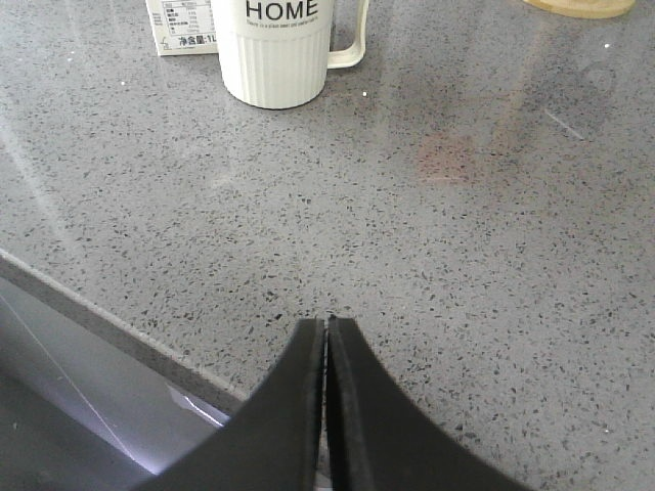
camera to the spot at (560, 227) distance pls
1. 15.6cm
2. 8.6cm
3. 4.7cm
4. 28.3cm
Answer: 4
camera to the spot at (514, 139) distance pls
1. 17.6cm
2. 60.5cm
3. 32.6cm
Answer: 3
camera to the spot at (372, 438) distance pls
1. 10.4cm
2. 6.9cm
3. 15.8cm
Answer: 2
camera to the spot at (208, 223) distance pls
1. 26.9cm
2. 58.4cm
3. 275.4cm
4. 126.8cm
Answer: 1
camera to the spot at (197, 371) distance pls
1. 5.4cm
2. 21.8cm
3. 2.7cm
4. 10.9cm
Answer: 2
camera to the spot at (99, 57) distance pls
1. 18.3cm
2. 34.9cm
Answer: 2
